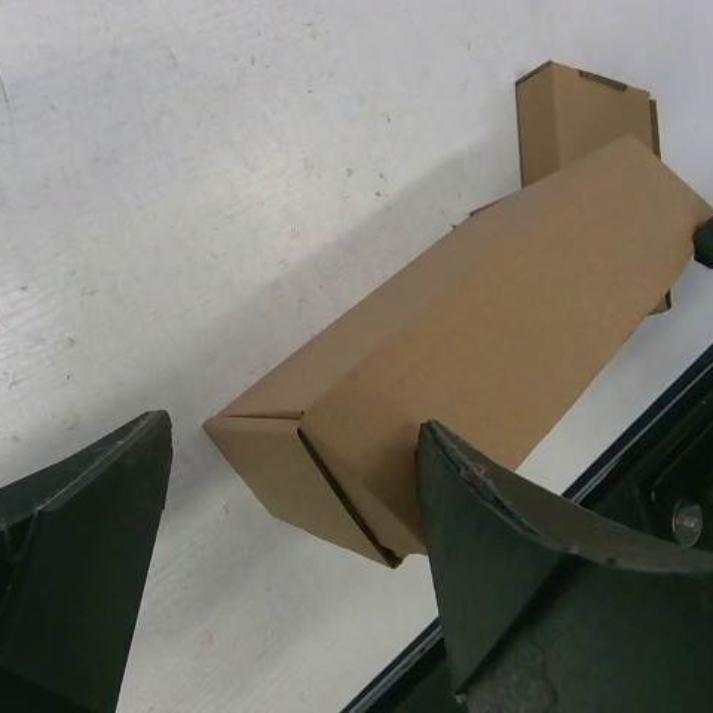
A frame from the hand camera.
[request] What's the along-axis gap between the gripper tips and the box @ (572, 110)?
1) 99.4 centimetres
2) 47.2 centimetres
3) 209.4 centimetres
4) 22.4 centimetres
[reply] 4) 22.4 centimetres
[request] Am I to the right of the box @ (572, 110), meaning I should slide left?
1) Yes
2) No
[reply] 2) No
